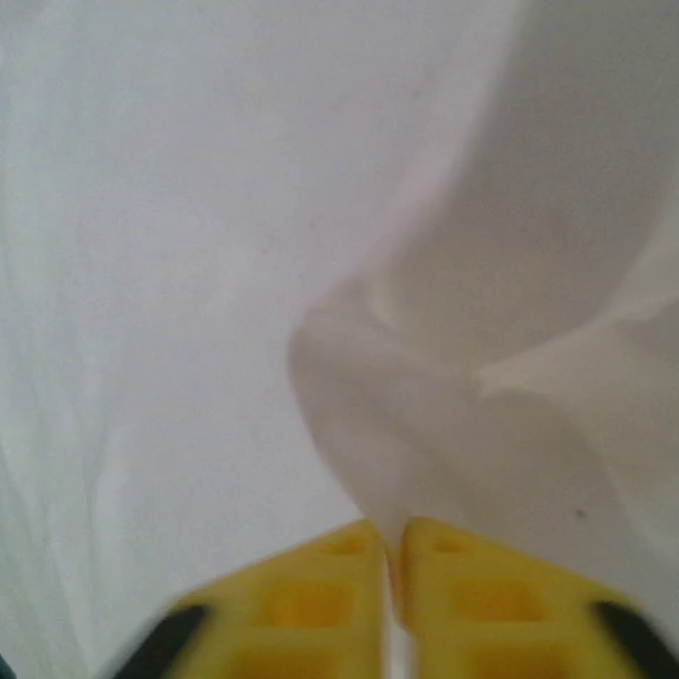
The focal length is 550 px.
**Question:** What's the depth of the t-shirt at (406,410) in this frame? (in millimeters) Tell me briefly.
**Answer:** It's 134 mm away.

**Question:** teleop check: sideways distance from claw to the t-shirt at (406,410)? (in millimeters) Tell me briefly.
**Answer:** About 2 mm right, I think.

